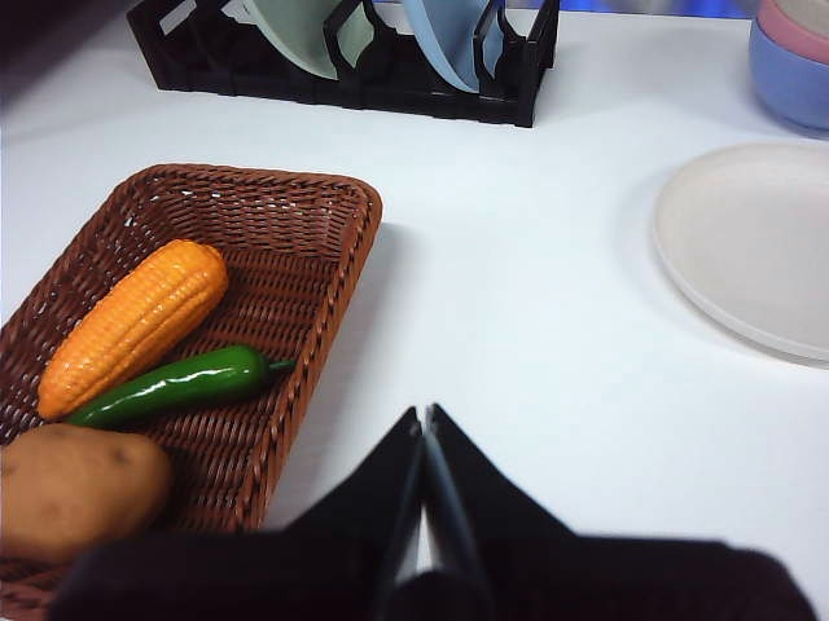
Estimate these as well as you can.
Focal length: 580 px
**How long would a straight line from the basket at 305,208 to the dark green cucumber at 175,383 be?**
152 mm

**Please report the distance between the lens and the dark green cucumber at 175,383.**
It's about 331 mm away.

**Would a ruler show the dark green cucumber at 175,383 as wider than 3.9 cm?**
no

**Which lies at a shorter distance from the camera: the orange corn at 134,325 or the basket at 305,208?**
The orange corn is nearer.

